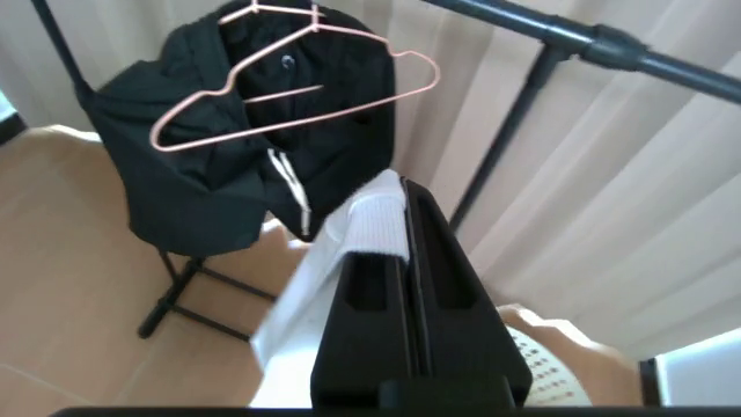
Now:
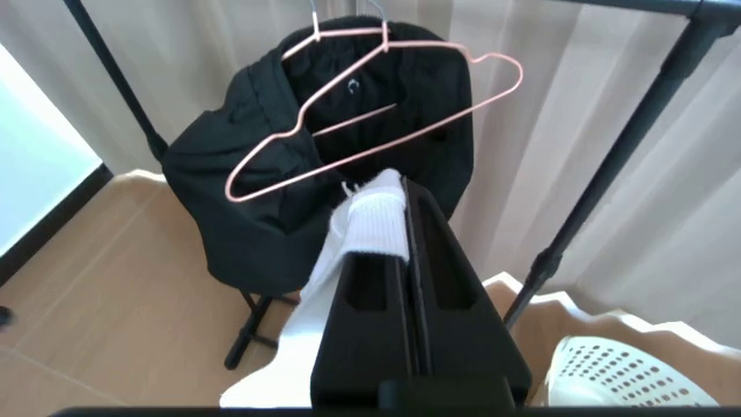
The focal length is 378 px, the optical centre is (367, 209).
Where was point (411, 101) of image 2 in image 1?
[340, 83]
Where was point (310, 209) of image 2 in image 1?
[237, 170]
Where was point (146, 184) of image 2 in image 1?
[66, 141]
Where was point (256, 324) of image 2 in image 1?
[176, 295]
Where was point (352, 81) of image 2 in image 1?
[287, 57]
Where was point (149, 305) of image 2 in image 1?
[58, 267]
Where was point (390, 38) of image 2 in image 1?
[321, 21]
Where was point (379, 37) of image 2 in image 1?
[310, 18]
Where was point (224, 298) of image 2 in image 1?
[143, 266]
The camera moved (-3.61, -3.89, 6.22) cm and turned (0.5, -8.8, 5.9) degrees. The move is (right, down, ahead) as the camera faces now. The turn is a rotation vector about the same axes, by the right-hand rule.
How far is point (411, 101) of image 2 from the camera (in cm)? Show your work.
Same point in image 1: (340, 83)
Lens distortion: small
Corrected for the turn = (340, 83) rotated by (-0.5, 8.8, -5.9) degrees = (385, 87)
Shift in x = 385 - 411 = -26 px
Pixels from centre = 385 - 367 = 18 px
Depth = (focal length * move right - pixels from centre * move ahead) / shift = (378 * (-3.61) - 18 * 6.22) / (-26) = (-1364.58 - 111.96) / (-26) = -1476.54 / (-26) = 56.8 cm
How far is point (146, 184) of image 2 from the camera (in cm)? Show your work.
Same point in image 1: (66, 141)
Lens distortion: small
Corrected for the turn = (66, 141) rotated by (-0.5, 8.8, -5.9) degrees = (147, 176)
Shift in y = 176 - 184 = -8 px, too small to triangulate
Depth ~ 177.5 cm
